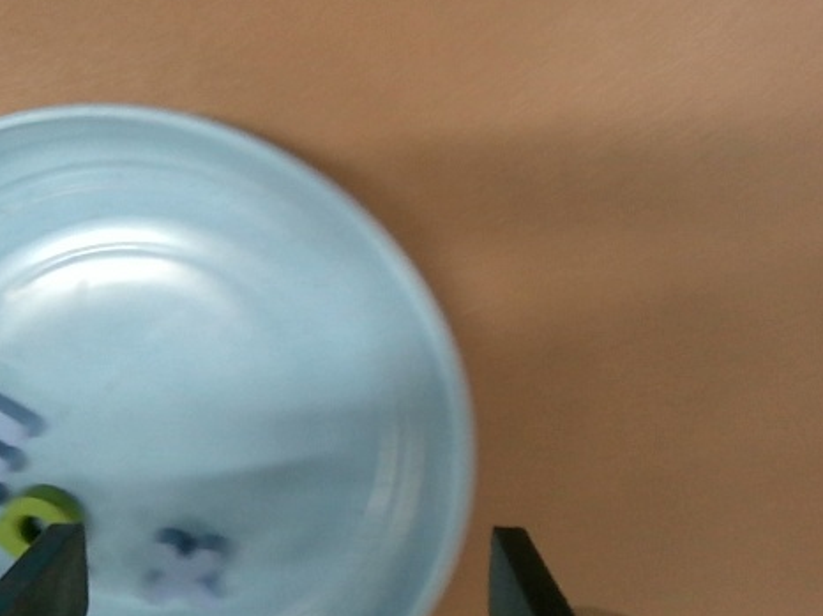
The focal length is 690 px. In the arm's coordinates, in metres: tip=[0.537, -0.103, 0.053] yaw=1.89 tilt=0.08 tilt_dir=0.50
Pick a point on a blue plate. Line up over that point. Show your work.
Blue plate: at (228, 355)
Going straight down, the gripper lands at: (295, 475)
Gap right in the image ≈ -0.020 m
Gap up in the image ≈ 0.039 m
Image right, in the arm's axes = (cos(yaw), sin(yaw)) = (cos(1.89), sin(1.89)) = (-0.314, 0.949)
Image up, in the arm's axes = (-sin(yaw), cos(yaw)) = (-0.949, -0.314)
Move = gap right * image right + gap up * image up = -0.020 * (-0.314, 0.949) + 0.039 * (-0.949, -0.314) = (-0.031, -0.031) m
Target = tip + move = (0.537, -0.103) + (-0.031, -0.031) = (0.506, -0.134) m
Length of the move = sqrt((-0.031)^2 + (-0.031)^2) = 0.044 m
Already lined up (within 0.02 m)? 0.044 >= 0.02, so no
